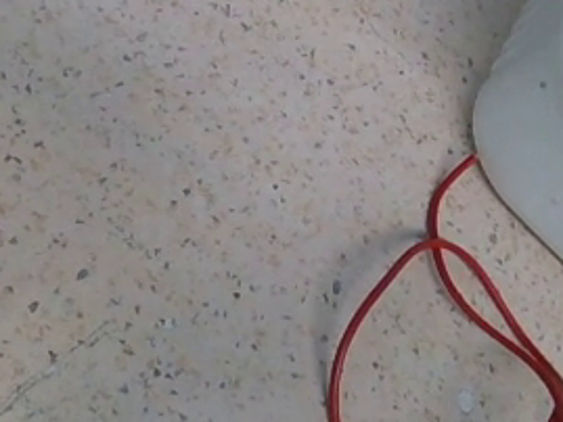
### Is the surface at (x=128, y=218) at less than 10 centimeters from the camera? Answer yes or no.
No.

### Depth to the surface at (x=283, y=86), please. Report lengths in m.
Approximately 0.316 meters.

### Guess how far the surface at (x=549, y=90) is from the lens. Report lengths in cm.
Approximately 31.4 centimeters.

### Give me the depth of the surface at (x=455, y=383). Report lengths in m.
Approximately 0.313 meters.

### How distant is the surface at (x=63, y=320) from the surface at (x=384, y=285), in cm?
Approximately 11.0 centimeters.

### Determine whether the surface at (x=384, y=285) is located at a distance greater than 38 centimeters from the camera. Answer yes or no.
No.

